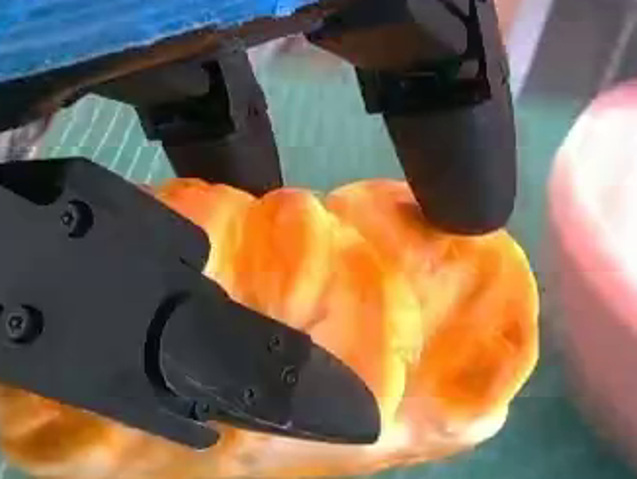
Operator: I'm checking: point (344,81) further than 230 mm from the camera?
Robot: yes
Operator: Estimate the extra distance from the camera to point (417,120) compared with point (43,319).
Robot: 48 mm
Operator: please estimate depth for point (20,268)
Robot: 80 mm
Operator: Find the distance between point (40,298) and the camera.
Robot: 82 mm
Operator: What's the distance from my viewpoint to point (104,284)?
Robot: 88 mm
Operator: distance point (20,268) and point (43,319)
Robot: 6 mm
